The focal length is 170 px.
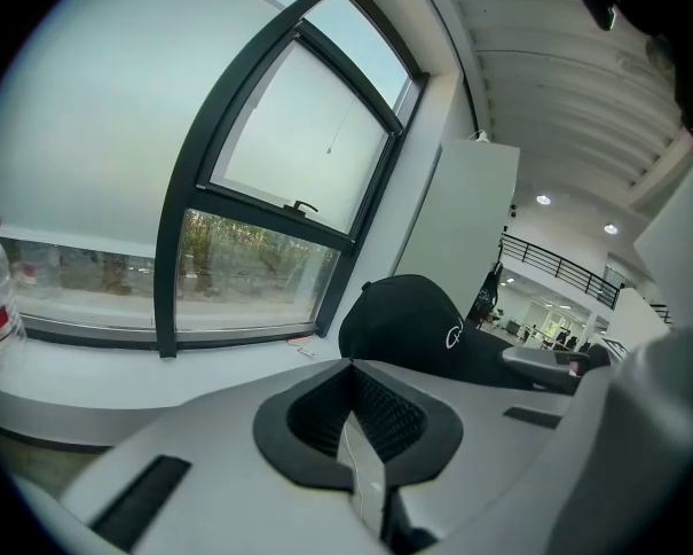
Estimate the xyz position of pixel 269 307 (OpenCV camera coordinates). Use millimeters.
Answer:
(-447, 177, 956)

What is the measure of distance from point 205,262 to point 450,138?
1.450m

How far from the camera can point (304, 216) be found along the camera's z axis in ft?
2.608

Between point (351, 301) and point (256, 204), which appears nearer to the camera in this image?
point (256, 204)

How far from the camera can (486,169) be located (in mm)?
622

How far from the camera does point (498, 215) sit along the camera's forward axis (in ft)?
1.956

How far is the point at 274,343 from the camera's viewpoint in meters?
0.939

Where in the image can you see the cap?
(411, 328)

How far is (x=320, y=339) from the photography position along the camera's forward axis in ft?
3.722

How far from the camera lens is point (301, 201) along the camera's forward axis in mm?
771

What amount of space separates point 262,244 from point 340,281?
52.5cm

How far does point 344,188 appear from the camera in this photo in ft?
2.938

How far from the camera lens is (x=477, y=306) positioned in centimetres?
167.9

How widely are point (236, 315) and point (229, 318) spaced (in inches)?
1.51

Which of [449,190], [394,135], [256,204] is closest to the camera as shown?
[256,204]

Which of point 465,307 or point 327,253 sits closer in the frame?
point 465,307

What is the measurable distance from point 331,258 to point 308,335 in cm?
54.1

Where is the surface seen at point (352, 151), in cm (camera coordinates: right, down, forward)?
(2.9, -68.6, 82.3)
